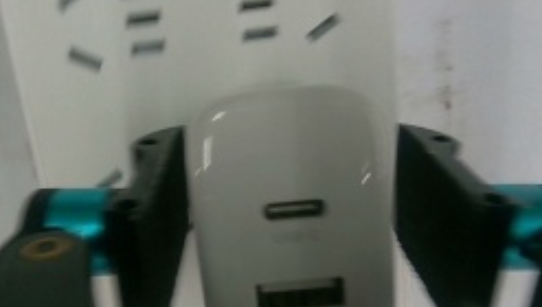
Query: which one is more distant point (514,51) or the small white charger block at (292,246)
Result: point (514,51)
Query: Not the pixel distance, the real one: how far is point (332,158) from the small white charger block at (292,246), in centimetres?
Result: roughly 1.7 centimetres
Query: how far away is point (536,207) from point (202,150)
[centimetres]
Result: roughly 5.7 centimetres
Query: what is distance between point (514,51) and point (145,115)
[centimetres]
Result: roughly 10.8 centimetres
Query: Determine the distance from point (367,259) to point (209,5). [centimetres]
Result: roughly 6.4 centimetres
